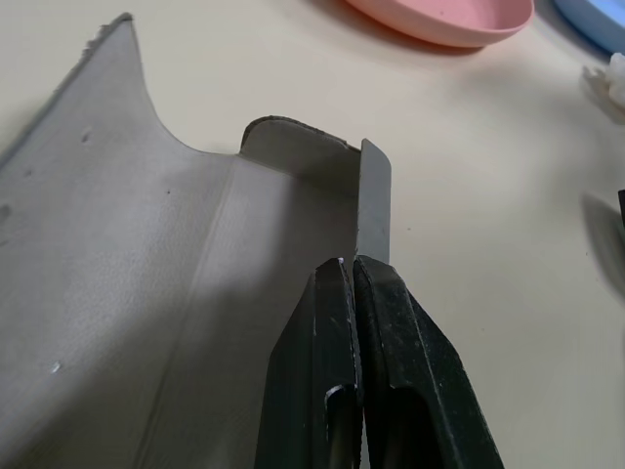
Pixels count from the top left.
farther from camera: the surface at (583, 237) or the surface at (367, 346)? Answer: the surface at (583, 237)
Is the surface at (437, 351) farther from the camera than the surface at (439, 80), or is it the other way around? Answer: the surface at (439, 80)
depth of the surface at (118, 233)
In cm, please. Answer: 12.6 cm
